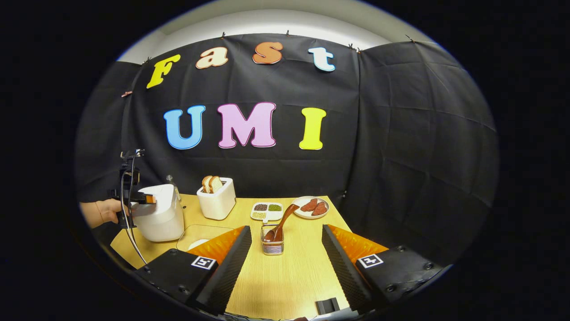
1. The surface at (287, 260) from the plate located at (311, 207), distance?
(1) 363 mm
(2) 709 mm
1
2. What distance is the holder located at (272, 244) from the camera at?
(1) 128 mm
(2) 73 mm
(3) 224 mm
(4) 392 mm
4
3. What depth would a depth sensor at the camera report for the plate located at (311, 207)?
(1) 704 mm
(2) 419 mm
1
